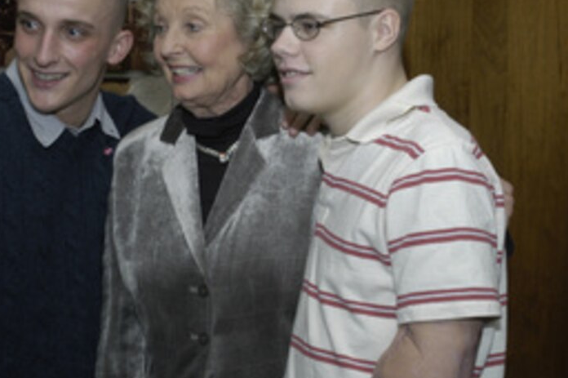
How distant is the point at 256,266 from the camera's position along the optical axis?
161 centimetres

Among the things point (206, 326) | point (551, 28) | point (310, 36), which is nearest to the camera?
point (310, 36)

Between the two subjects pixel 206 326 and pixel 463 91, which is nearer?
pixel 206 326

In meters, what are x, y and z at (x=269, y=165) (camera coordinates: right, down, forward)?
(-0.03, -0.05, 1.66)

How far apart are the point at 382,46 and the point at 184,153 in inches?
20.9

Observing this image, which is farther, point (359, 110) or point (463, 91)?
point (463, 91)

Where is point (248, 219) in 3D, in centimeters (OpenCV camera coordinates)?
(-7, 6, 162)

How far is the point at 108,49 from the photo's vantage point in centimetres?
175

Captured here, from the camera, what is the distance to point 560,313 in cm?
262

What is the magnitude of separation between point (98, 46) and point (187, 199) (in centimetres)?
38

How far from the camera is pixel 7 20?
3.78 metres

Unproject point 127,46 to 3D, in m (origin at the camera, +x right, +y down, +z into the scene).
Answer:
(-0.35, -0.32, 1.84)

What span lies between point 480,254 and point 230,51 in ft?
2.46

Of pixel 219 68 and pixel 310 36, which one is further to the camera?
pixel 219 68

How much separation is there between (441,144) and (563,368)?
5.62 ft

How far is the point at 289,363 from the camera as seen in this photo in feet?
4.59

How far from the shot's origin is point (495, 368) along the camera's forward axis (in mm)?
1335

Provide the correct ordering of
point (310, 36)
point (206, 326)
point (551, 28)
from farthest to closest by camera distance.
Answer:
point (551, 28)
point (206, 326)
point (310, 36)

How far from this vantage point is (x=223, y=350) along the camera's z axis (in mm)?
1598

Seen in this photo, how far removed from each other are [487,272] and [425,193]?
0.43ft

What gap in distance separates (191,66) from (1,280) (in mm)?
552

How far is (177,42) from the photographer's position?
160 centimetres

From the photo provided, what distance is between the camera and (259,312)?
5.29 feet
